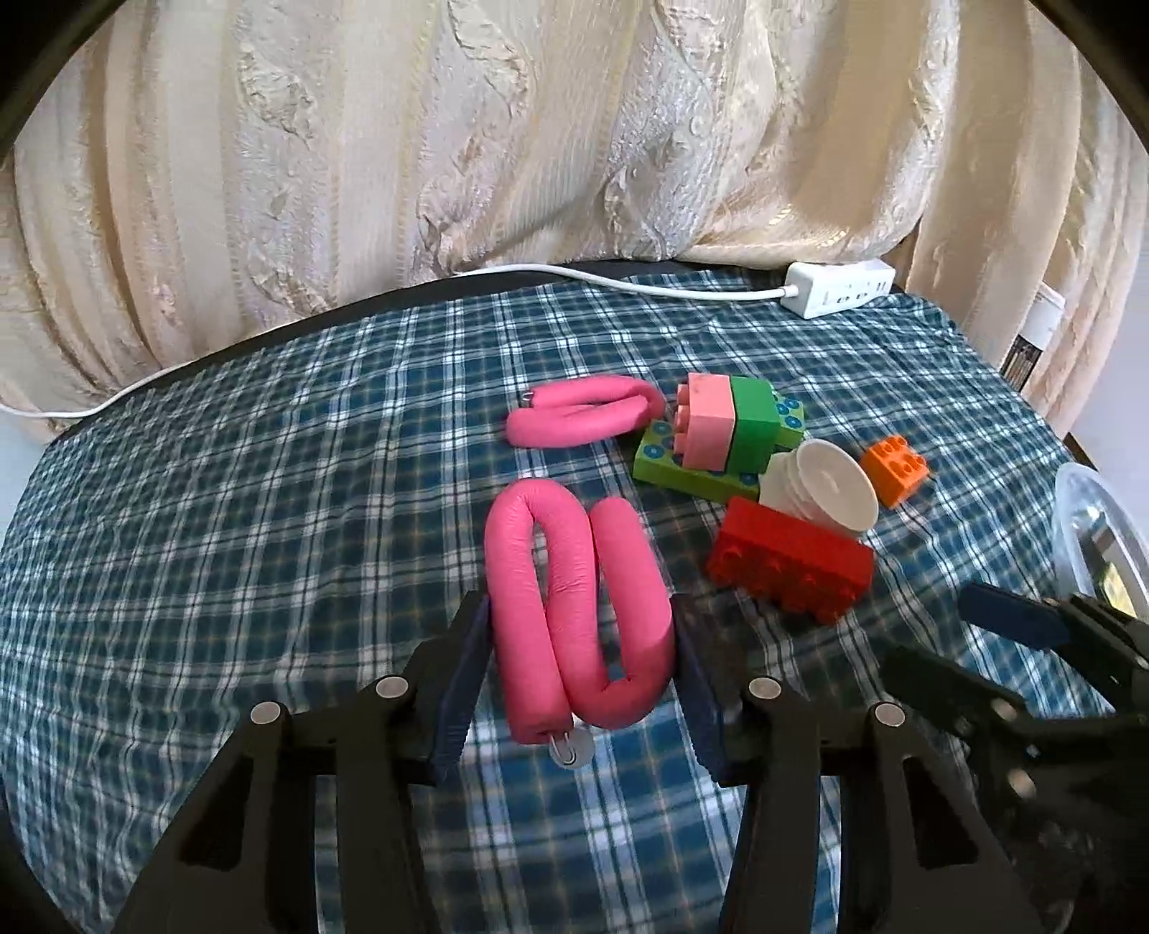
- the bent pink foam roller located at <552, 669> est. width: 5 cm
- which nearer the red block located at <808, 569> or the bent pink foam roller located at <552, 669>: the bent pink foam roller
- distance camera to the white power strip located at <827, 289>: 32 cm
